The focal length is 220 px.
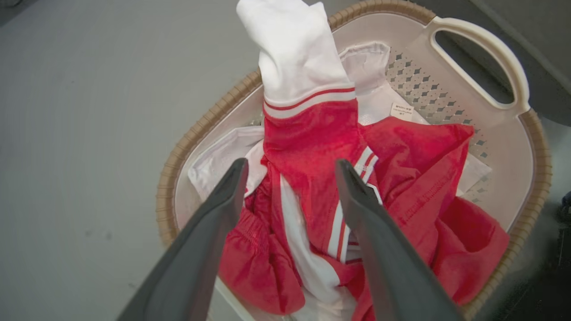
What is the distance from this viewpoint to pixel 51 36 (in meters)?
0.308

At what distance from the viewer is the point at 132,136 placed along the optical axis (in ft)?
0.957

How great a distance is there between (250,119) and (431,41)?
0.593 ft

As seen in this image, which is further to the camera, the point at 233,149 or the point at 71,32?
the point at 71,32

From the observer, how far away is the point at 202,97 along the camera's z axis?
31.1cm

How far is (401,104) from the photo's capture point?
257 mm

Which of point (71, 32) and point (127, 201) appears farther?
point (71, 32)

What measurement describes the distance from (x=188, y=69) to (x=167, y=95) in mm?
49

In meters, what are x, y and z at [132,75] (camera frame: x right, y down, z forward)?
(-0.222, -0.114, 0.308)

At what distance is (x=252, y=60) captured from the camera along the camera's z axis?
32.9 cm

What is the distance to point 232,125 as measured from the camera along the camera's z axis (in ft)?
0.618

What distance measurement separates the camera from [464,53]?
28.6 centimetres

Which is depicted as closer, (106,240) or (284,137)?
(284,137)

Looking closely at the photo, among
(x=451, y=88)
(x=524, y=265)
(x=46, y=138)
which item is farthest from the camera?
(x=46, y=138)

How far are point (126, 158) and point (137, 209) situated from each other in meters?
0.070

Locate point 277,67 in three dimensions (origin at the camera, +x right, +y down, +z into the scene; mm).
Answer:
(-6, -65, 164)

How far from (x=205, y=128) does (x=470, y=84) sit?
9.15 inches

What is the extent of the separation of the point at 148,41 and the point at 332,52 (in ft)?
0.976

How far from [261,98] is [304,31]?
0.064 metres

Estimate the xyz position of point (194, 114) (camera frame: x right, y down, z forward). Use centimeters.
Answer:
(-12.8, -5.5, 30.5)

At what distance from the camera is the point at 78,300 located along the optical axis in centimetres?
24.6

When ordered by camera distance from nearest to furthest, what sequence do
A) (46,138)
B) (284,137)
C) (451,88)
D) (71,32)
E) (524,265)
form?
(284,137)
(451,88)
(524,265)
(46,138)
(71,32)

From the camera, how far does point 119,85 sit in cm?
30.3
